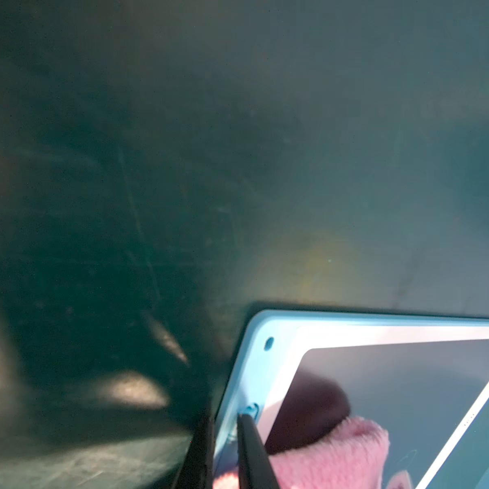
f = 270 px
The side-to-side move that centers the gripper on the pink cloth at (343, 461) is 0.053 m right.
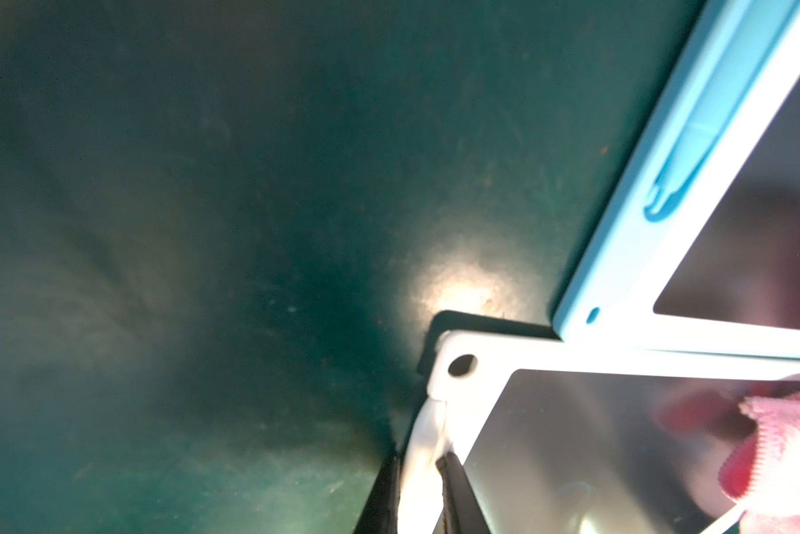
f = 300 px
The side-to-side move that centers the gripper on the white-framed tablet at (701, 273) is 0.075 m right.
